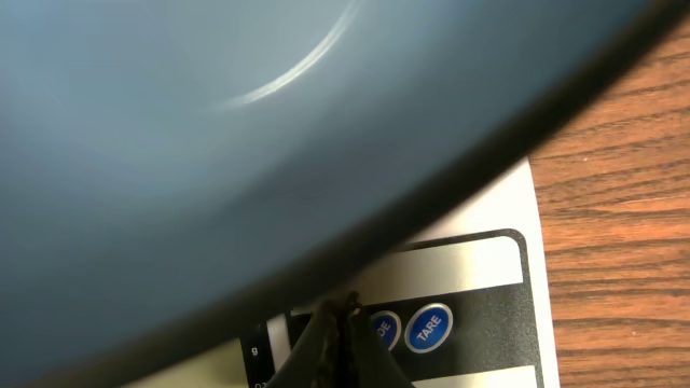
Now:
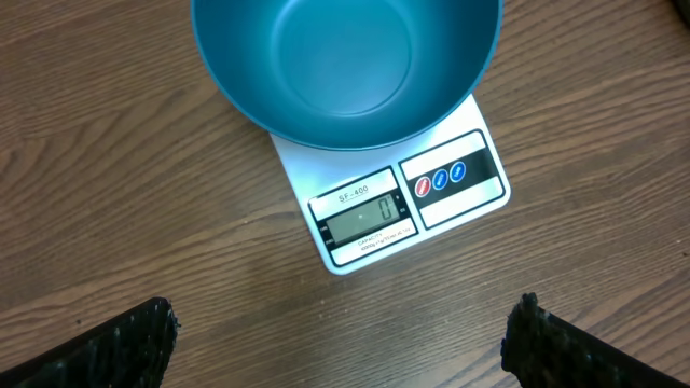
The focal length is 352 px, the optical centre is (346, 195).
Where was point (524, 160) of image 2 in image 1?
[611, 320]
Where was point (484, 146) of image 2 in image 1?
[520, 278]
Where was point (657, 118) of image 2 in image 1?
out of view
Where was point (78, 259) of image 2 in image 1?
out of view
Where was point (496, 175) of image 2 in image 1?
[532, 362]
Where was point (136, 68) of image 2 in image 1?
out of view
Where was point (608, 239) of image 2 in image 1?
out of view
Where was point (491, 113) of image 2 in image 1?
[555, 186]
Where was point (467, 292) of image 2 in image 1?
out of view
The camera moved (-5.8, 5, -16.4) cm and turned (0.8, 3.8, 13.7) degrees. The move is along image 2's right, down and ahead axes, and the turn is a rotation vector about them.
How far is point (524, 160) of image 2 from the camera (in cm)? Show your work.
Same point in image 1: (611, 320)
Lens distortion: small
With the camera's turn undone = (611, 320) rotated by (-0.8, -3.8, -13.7) degrees = (598, 259)
Parallax in y = 259 − 160 = 99 px
Pixels from centre = 259 − 195 = 64 px
Depth = (focal length × move down − pixels from centre × move ahead) / parallax = (352 × 5 − 64 × (-16.4)) / 99 = (1760 − (-1049.6)) / 99 = 2809.6 / 99 = 28.4 cm
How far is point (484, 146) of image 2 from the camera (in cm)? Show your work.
Same point in image 1: (520, 278)
Lens distortion: small
With the camera's turn undone = (520, 278) rotated by (-0.8, -3.8, -13.7) degrees = (507, 241)
Parallax in y = 241 − 146 = 95 px
Pixels from centre = 241 − 195 = 46 px
Depth = (focal length × move down − pixels from centre × move ahead) / parallax = (352 × 5 − 46 × (-16.4)) / 95 = (1760 − (-754.4)) / 95 = 2514.4 / 95 = 26.5 cm
